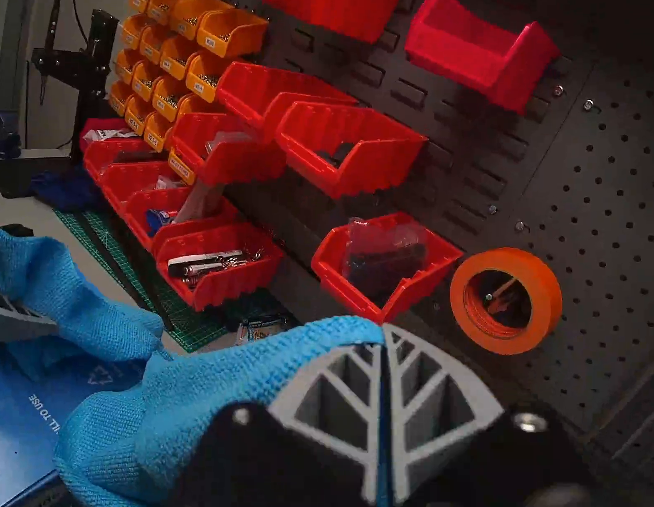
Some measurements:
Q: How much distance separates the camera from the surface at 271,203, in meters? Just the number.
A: 0.705
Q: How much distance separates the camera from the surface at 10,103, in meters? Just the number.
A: 2.053
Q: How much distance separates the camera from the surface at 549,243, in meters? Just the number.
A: 0.422
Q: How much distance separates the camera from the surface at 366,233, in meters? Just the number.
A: 0.448
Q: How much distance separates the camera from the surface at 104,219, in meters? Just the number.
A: 0.833
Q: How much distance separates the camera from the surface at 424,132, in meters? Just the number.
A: 0.500
